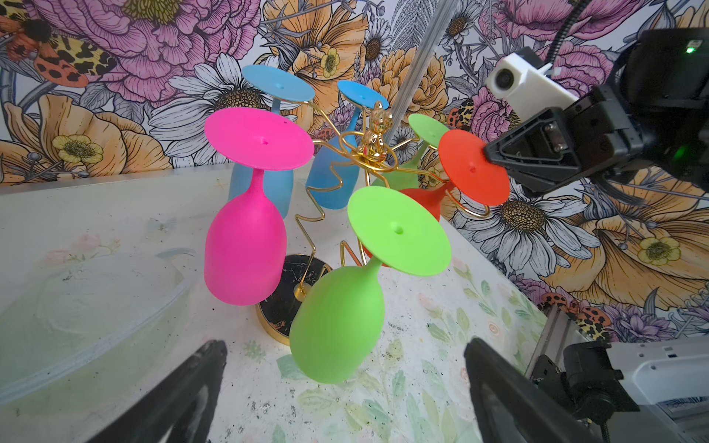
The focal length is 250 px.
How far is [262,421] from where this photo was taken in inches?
12.36

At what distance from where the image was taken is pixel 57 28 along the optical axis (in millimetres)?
345

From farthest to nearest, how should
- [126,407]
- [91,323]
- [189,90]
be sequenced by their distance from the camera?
[189,90] > [91,323] > [126,407]

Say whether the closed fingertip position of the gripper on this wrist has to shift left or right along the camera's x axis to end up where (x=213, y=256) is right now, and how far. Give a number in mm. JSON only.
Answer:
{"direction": "left", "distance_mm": 118}

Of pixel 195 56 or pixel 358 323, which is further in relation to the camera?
pixel 195 56

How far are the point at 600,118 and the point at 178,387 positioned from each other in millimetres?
326

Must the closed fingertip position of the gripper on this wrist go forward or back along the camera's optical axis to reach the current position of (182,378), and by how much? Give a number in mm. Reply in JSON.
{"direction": "back", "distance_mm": 20}

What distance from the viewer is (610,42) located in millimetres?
527

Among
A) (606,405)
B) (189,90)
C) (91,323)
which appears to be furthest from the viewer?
(189,90)

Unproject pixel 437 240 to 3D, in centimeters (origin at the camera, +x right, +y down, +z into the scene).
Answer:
(6.3, 1.8, 17.1)

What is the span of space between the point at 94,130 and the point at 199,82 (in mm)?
197

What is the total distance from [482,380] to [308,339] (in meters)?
0.154

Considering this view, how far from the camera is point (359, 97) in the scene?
330mm

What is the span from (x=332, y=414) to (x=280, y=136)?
352mm

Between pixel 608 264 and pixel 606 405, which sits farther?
pixel 608 264

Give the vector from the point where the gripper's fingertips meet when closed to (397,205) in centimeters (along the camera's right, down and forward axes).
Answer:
(3.9, -5.6, 9.0)

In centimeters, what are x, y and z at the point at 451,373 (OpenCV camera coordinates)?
(19.1, 27.0, 44.7)

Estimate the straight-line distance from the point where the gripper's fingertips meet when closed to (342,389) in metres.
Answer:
0.336

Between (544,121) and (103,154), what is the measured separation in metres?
0.691

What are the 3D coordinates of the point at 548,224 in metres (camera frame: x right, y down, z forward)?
(0.547, 0.029, 0.670)

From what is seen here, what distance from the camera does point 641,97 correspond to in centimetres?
23.9

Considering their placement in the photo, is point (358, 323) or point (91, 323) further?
point (91, 323)

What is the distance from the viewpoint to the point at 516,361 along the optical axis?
51.4 centimetres

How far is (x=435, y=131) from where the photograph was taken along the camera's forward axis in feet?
1.067

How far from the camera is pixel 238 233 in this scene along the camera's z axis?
21.5cm

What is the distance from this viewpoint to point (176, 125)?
1.691 feet

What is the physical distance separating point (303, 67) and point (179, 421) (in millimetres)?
658
